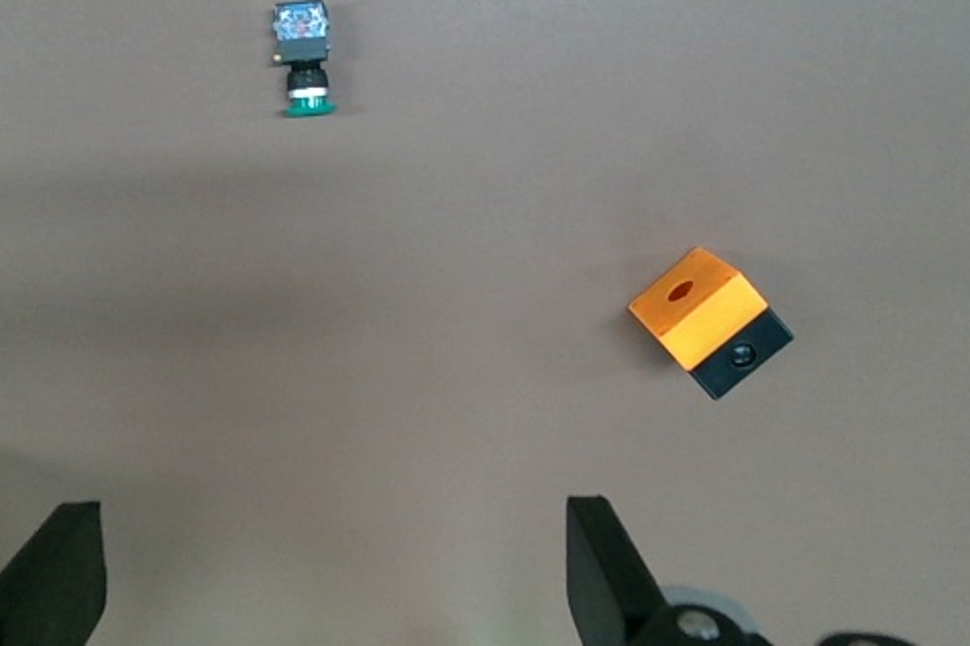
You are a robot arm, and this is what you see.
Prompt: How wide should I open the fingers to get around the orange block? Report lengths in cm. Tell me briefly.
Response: I'd put it at 7.1 cm.

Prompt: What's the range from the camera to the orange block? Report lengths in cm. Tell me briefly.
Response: About 54.0 cm from the camera.

